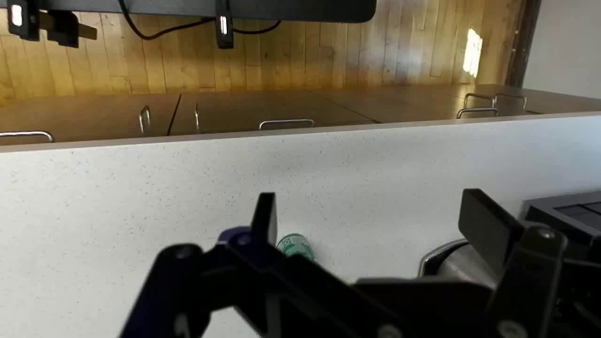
(1) I need to know: is pixel (481, 205) nearer the camera than the can near (295, 245) is?
Solution: yes
(2) Between the can near (295, 245) and pixel (562, 20), what's the distance?
Solution: 153 centimetres
(3) Is pixel (546, 41) or is pixel (175, 87) the farther one from the camera?
Solution: pixel (546, 41)
(4) Which sits further from the lens, pixel (287, 164) or pixel (328, 116)?
Solution: pixel (328, 116)
